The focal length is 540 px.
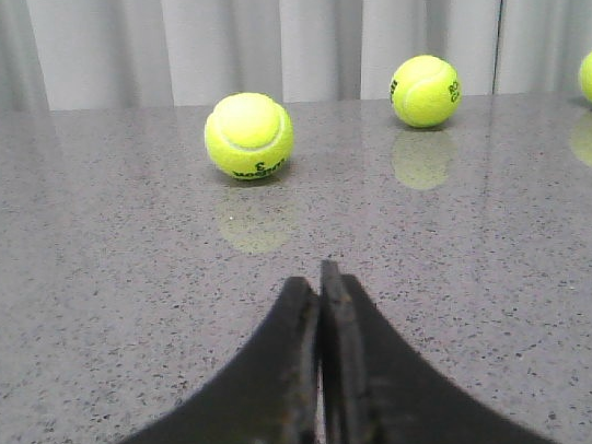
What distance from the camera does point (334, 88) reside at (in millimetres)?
657

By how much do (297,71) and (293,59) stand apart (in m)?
0.015

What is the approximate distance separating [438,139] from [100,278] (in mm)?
317

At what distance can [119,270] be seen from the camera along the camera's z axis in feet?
1.031

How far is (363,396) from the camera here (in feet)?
0.247

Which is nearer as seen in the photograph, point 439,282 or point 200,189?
point 439,282

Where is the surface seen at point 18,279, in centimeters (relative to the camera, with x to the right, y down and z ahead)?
(-15.6, 3.2, 31.4)

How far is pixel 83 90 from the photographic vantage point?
2.186 ft

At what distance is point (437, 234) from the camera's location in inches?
12.73

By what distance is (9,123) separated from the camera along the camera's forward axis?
64.9cm

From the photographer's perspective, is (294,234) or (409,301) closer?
(409,301)

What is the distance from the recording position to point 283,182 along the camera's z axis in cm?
41.9

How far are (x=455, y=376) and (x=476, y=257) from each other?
9.6 cm

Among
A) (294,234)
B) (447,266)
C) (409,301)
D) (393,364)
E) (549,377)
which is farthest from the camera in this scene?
(294,234)

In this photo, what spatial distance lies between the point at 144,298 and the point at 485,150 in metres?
0.309

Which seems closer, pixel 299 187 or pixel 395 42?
pixel 299 187

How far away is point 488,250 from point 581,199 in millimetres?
100

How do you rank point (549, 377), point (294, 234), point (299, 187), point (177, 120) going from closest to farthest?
point (549, 377)
point (294, 234)
point (299, 187)
point (177, 120)

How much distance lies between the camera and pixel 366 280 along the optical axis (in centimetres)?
28.4

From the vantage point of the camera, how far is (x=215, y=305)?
27.5 centimetres

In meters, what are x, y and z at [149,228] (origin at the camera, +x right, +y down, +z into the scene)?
(-0.097, 0.004, 0.363)

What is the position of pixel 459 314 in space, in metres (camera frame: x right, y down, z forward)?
(0.076, 0.043, 0.252)

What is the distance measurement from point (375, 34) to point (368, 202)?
322 mm
